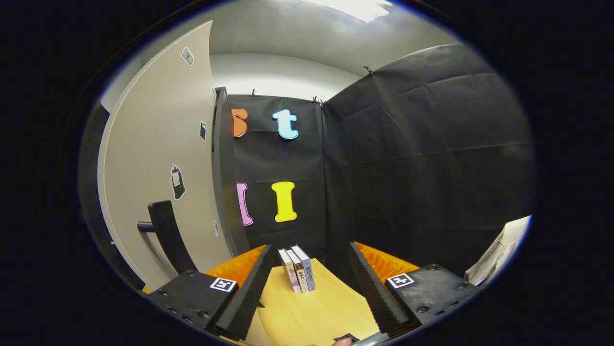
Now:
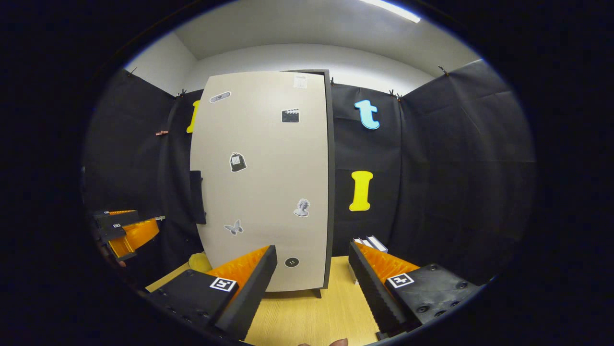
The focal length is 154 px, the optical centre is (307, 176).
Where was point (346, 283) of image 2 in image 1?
[286, 292]
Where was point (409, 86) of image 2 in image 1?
[335, 90]
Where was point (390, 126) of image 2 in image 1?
[311, 133]
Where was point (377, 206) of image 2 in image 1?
[304, 214]
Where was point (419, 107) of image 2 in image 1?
[340, 111]
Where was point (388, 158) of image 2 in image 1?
[310, 165]
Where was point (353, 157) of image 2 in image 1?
[271, 169]
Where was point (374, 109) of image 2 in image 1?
[293, 118]
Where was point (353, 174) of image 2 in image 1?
[273, 186]
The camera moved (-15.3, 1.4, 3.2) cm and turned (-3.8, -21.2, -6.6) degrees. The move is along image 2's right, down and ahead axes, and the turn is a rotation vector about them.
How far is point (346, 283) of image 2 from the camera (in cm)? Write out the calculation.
Match in image 1: (286, 292)
Lens distortion: too large to triangulate
Depth by eye ≈ 54.9 cm
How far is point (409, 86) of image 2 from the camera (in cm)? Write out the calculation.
Match in image 1: (335, 90)
Lens distortion: too large to triangulate
Depth by eye ≈ 100.1 cm
